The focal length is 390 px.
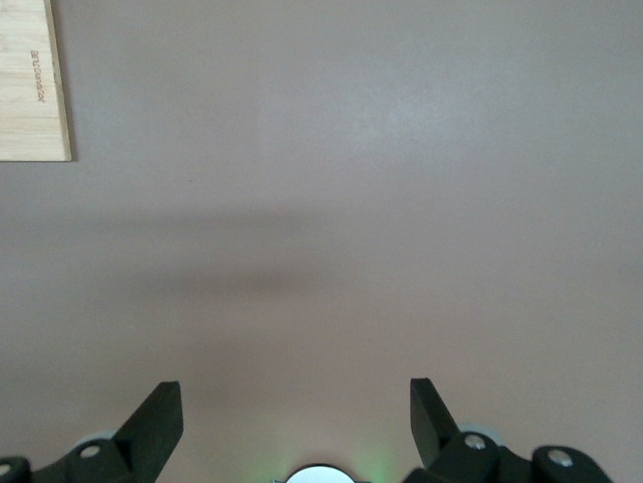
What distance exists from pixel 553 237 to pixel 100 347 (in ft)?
2.52

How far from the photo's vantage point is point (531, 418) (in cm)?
67.0

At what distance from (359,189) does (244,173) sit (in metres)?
0.18

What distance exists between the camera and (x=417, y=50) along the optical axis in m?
0.55

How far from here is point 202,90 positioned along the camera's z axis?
572mm

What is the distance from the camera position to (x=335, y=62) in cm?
56.0

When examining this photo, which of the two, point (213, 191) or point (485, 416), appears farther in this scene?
point (485, 416)

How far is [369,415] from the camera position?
0.68 metres

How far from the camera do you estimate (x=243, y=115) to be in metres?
0.58

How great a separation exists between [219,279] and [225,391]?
0.20 metres

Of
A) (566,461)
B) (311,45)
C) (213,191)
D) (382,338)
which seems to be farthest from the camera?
(382,338)

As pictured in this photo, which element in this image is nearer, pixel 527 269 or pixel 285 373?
pixel 527 269

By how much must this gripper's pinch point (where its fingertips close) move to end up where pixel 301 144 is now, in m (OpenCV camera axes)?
(-0.022, -0.208, 0.421)

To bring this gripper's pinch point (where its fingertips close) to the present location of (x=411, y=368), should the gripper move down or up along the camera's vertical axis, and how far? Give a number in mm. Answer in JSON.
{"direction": "down", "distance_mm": 153}

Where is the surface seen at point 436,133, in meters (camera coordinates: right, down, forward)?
(0.167, -0.163, 0.576)

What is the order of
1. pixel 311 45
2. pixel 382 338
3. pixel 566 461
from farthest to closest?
1. pixel 382 338
2. pixel 311 45
3. pixel 566 461

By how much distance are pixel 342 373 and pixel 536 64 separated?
561 mm

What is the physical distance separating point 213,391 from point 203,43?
55.9 cm

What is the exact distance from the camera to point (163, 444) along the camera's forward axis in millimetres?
133

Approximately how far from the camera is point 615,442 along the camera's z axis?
0.68 m

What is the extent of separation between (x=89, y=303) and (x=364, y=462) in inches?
21.70

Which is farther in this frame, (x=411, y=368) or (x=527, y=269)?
(x=411, y=368)

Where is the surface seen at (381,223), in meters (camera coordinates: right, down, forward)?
(0.089, -0.030, 0.607)

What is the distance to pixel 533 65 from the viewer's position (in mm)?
553

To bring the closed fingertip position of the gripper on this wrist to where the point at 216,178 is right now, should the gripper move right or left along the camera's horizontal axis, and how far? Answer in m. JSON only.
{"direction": "left", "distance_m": 0.155}

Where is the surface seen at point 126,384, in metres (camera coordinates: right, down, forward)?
(-0.346, 0.248, 0.675)

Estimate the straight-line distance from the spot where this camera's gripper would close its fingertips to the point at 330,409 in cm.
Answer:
56.0
